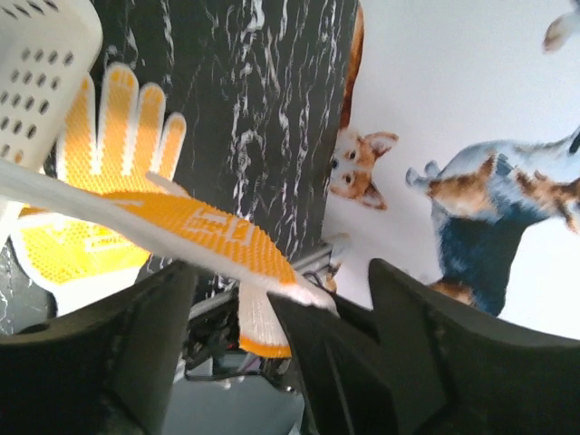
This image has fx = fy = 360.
how far forward must the claw go to be level with the yellow-palmed glove at (79, 260)
(Unit: cm) Digits only.
7.9
Left or right of the gripper: the yellow-palmed glove at (79, 260)?
left
